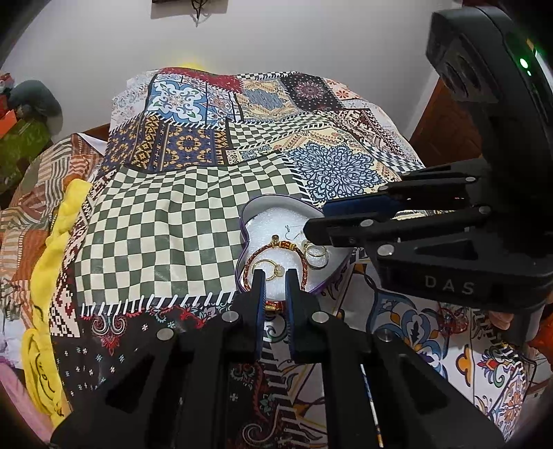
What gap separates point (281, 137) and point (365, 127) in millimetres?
314

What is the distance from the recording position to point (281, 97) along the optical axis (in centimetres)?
56.0

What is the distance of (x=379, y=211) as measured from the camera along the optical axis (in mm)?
129

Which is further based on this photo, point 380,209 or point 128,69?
point 128,69

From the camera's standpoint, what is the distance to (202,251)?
19.0cm

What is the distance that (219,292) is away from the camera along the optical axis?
0.568 ft

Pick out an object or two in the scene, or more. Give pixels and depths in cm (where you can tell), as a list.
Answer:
- red braided bracelet [261,250]
- stone [279,270]: 16.3 cm
- patchwork bedspread [186,207]: 21.0 cm
- thin wire earring hook [293,229]
- wooden headboard [446,124]: 131.6 cm
- heart-shaped tin [246,214]: 18.7 cm

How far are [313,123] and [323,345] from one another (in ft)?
1.273

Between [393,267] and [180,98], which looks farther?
[180,98]

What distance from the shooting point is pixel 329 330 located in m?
0.072

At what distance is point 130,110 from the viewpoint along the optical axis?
1.020 feet

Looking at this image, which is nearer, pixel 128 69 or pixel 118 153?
pixel 118 153

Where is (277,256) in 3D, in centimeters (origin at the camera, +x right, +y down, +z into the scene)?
(0.0, 2.7, 17.2)

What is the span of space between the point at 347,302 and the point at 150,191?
23.1 centimetres

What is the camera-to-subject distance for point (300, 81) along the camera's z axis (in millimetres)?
599

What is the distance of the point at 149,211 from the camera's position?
0.187 m

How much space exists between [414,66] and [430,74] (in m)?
0.276

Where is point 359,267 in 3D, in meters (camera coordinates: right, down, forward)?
(0.076, 0.041, 0.182)
